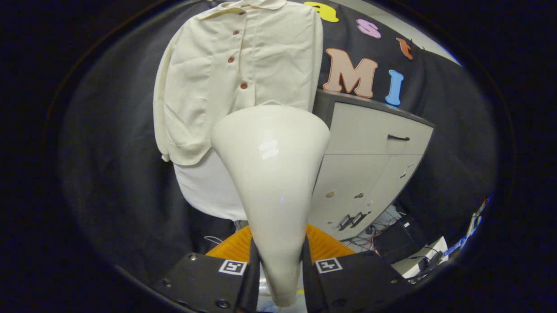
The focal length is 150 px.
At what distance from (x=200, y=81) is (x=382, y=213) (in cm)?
102.8

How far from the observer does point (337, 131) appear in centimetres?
30.7

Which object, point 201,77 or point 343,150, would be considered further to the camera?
point 343,150

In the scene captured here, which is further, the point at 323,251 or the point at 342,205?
the point at 342,205

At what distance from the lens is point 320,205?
46.6cm

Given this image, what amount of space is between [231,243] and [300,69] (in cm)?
34.0

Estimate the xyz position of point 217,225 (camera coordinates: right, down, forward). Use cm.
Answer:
(-32.1, 40.8, 63.6)

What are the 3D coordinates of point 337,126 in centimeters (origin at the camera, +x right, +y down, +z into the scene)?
(13.0, -7.8, 30.1)

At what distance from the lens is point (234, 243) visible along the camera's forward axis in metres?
0.09

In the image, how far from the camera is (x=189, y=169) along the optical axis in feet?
1.04

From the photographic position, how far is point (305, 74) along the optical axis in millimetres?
259

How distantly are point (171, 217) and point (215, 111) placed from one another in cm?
58.0

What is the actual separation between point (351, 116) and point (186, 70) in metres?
0.39

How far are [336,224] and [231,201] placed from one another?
51.6cm

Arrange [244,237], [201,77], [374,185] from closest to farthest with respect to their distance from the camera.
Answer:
[244,237] → [201,77] → [374,185]

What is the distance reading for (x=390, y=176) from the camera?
1.413 ft

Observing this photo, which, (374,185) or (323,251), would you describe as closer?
(323,251)

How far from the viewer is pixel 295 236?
93 mm

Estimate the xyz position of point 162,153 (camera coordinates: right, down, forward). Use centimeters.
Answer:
(-31.2, -1.4, 30.0)

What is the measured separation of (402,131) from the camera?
0.32 metres

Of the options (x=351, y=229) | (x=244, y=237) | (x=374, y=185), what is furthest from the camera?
(x=351, y=229)

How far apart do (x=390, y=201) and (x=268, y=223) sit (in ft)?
2.55

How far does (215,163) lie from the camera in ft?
1.06
